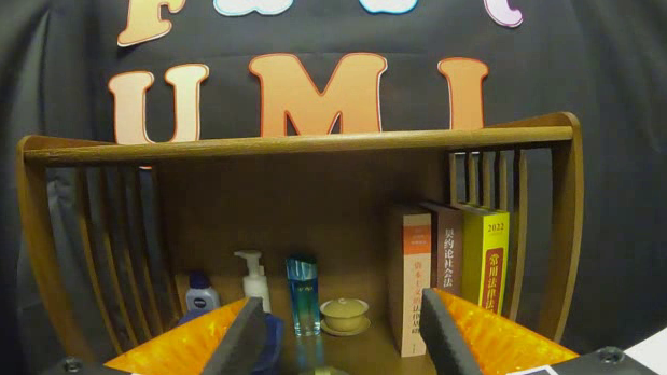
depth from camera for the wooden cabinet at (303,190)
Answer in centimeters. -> 66.8cm
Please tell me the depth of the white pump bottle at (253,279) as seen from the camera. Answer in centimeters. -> 63.4cm
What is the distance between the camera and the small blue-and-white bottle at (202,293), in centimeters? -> 62.5cm
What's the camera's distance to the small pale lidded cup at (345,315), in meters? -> 0.599m
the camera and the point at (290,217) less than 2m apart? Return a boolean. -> true
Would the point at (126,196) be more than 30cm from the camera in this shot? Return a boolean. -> true
